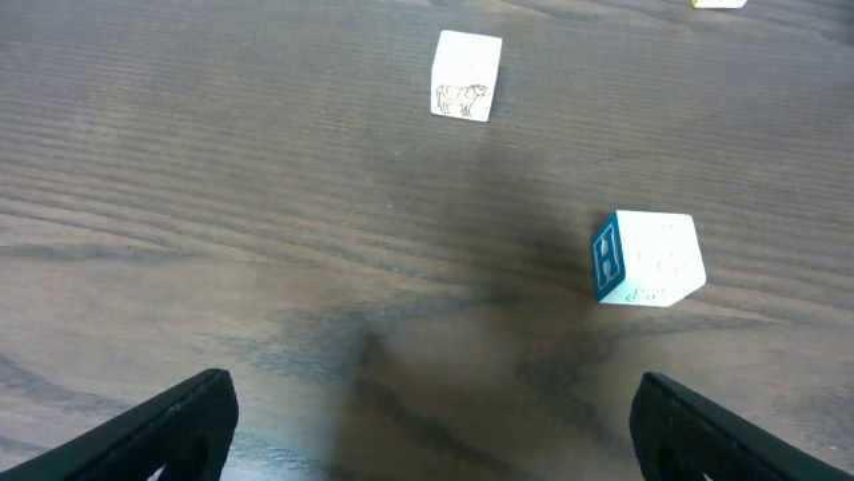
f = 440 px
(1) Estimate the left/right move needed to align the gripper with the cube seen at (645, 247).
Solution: Right by 3.3 inches.
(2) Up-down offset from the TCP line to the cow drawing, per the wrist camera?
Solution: Up by 1.7 inches.
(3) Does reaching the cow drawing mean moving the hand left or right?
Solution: Right.
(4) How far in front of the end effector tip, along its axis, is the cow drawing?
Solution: 6.0 inches.
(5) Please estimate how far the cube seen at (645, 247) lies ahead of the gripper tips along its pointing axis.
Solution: 3.0 inches.
